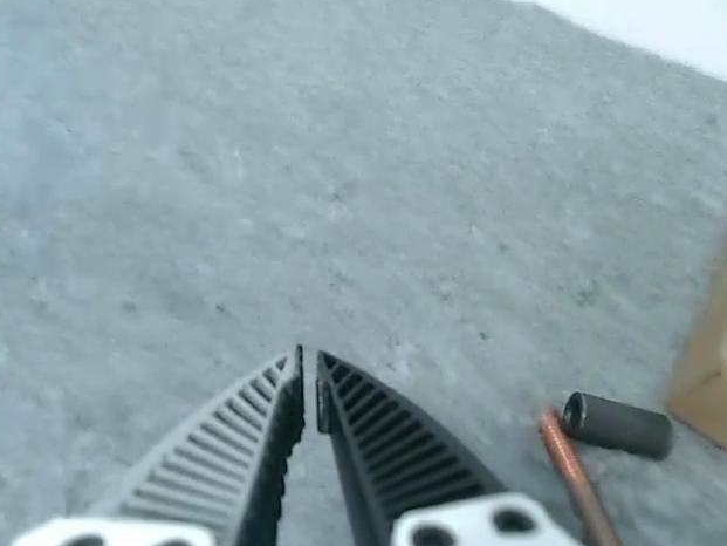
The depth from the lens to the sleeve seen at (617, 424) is 0.189 m.
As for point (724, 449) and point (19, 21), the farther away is point (19, 21).
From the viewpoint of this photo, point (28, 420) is 0.184 m away.
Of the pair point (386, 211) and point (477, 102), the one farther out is point (477, 102).
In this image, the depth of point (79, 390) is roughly 0.191 m.
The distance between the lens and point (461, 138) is 0.282 m.
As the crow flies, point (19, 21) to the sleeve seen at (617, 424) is 0.373 m.
